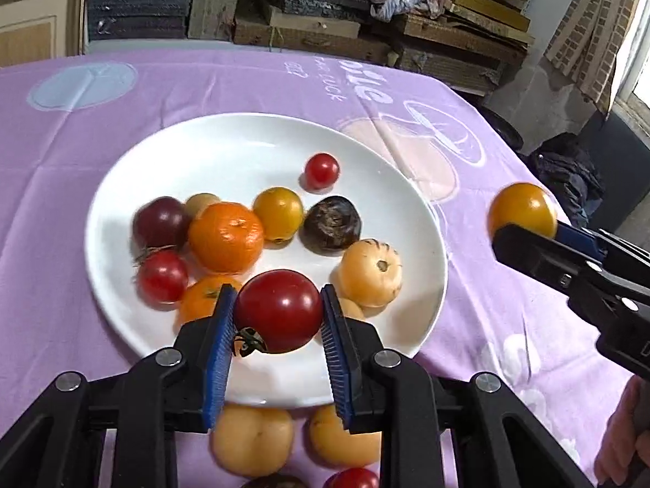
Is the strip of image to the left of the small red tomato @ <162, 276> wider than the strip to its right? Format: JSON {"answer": "no"}
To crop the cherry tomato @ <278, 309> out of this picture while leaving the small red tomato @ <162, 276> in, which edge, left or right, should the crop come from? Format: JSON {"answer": "right"}
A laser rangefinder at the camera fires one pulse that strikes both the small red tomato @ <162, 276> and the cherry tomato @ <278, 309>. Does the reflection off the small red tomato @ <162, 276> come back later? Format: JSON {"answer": "yes"}
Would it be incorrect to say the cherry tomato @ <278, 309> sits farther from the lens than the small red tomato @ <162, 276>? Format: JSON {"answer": "yes"}
